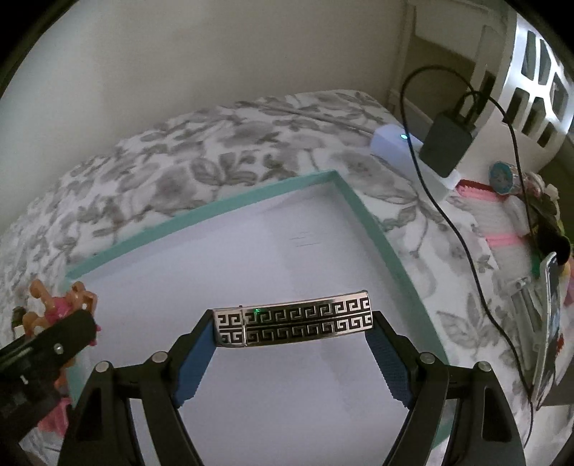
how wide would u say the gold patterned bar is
0.8 inches.
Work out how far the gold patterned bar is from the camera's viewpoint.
3.9 inches.
